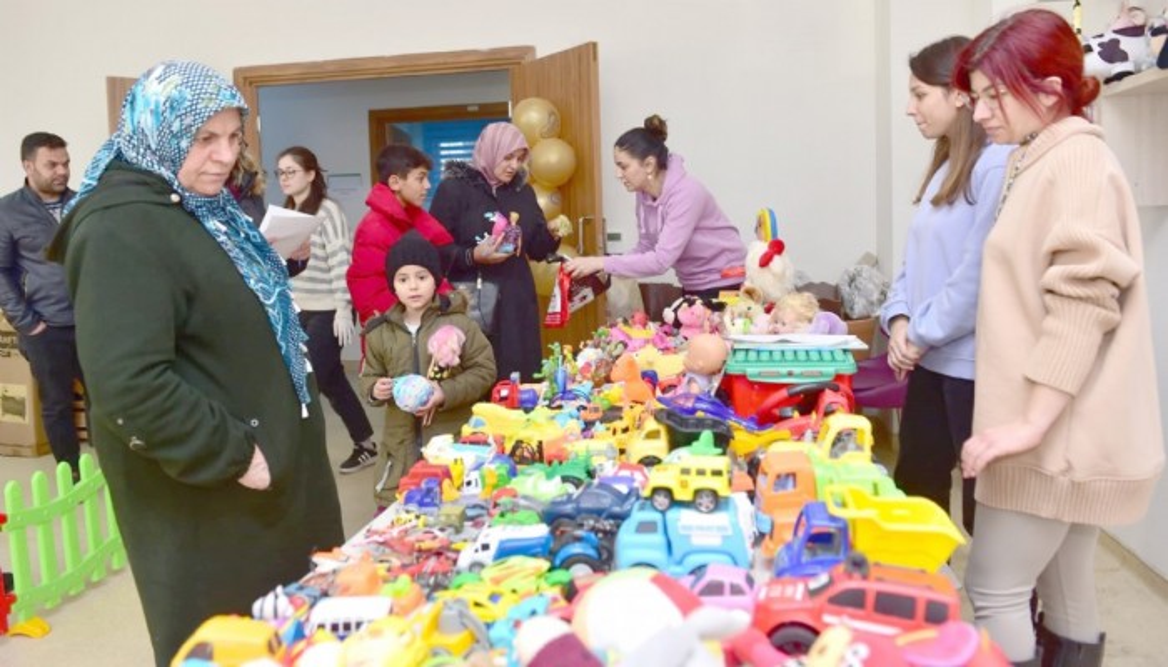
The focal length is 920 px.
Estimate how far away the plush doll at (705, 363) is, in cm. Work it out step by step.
Edges: (705, 332), (705, 393)
Actual span ≈ 14.5 cm
Span in the image = 393 − 332 = 61 px
Depth = focal length × actual span / span in the image = 920 × 14.5 / 61 = 218.7 cm
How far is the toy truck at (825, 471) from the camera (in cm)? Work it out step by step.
Edges: (763, 554), (901, 491)
Actual span ≈ 23.6 cm
Span in the image = √((901 − 763)² + (554 − 491)²) = 152 px
Depth = focal length × actual span / span in the image = 920 × 23.6 / 152 = 142.8 cm
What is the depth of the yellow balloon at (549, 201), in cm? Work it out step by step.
Edges: (536, 183), (548, 219)
Actual span ≈ 20.9 cm
Span in the image = √((548 − 536)² + (219 − 183)²) = 38 px
Depth = focal length × actual span / span in the image = 920 × 20.9 / 38 = 506.0 cm
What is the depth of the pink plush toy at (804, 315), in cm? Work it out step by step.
Edges: (768, 323), (847, 324)
Actual span ≈ 20.5 cm
Span in the image = √((847 − 768)² + (324 − 323)²) = 79 px
Depth = focal length × actual span / span in the image = 920 × 20.5 / 79 = 238.7 cm
